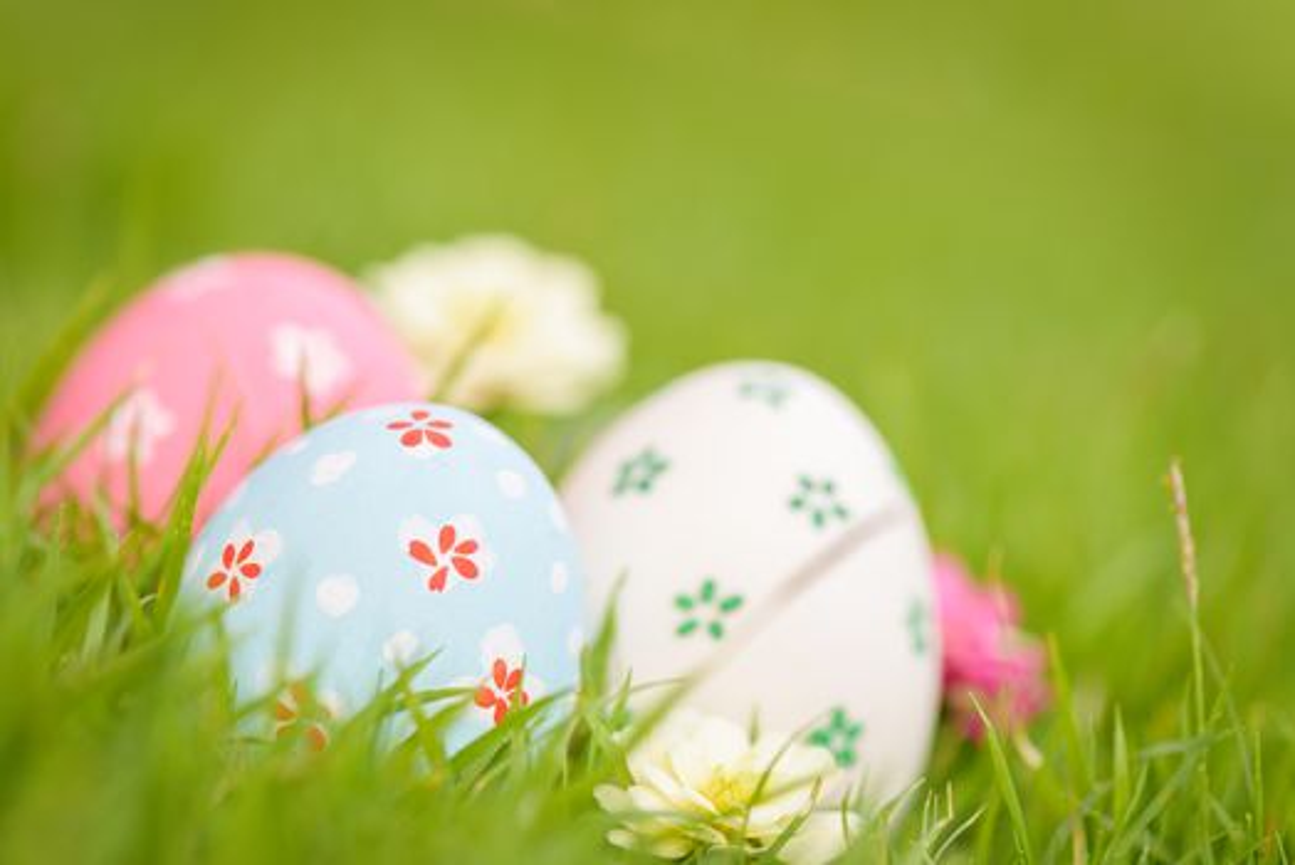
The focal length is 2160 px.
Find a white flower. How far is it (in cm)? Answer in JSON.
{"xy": [502, 324], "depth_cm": 30.6}
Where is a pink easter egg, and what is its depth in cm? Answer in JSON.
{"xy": [218, 376], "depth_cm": 25.1}
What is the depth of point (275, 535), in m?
0.22
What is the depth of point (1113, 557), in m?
0.34
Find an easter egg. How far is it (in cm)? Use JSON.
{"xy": [769, 562], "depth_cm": 24.8}
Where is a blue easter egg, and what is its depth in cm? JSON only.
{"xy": [396, 572], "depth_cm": 22.2}
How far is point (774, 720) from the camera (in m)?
0.24
